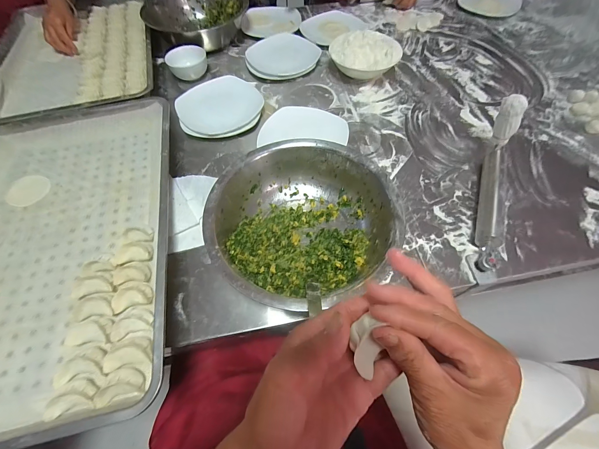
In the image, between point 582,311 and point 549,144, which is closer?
point 549,144

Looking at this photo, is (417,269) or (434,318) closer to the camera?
(434,318)

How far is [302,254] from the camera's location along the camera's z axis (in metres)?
0.424

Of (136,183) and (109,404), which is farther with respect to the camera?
(136,183)

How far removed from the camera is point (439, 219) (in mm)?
480

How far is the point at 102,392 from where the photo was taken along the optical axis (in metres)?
0.333

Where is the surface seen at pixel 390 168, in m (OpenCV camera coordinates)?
(0.183, -0.113, 0.541)

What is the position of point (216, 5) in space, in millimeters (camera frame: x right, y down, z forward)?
(-262, -687, 846)

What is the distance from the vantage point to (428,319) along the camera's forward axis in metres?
0.180

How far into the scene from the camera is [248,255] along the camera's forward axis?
1.291 ft

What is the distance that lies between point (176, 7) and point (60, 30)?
12.48 inches

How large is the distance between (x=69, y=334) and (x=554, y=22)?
4.653ft

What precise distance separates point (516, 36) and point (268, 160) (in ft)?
2.945

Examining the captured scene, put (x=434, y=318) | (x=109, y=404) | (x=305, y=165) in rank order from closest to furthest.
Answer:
(x=434, y=318) → (x=109, y=404) → (x=305, y=165)

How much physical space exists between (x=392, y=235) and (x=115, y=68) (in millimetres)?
809

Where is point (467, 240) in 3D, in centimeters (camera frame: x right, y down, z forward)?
(28.4, 2.7, 45.6)

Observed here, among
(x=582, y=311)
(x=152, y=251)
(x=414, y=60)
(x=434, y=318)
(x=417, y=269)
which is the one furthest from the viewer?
(x=582, y=311)

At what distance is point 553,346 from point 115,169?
1426 millimetres

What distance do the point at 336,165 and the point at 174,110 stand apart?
40.1cm

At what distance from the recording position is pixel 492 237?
16.66 inches

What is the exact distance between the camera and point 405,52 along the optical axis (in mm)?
758

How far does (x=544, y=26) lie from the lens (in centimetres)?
80.9

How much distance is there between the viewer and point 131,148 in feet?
1.891
